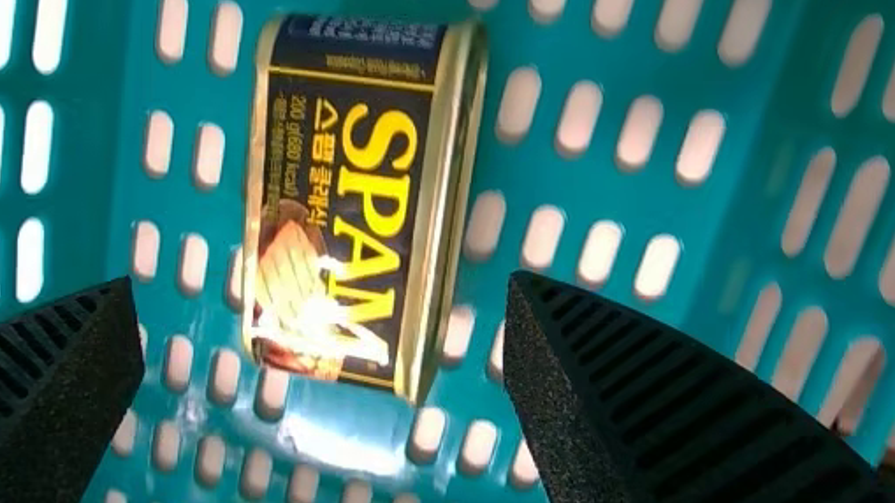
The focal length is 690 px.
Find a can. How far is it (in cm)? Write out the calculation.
Location: (366, 111)
Edge pixels: (341, 381), (375, 20)
Span in pixels = √((375 - 341)² + (381 - 20)²) = 363 px
True span ≈ 9.2 cm
Distance from the camera = focal length · true span / span in pixels = 690 · 9.2 / 363 = 17.5 cm
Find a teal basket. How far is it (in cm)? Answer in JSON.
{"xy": [30, 65], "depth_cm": 19.0}
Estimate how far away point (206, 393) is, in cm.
25.4
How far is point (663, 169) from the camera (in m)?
0.203
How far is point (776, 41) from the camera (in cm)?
18.9
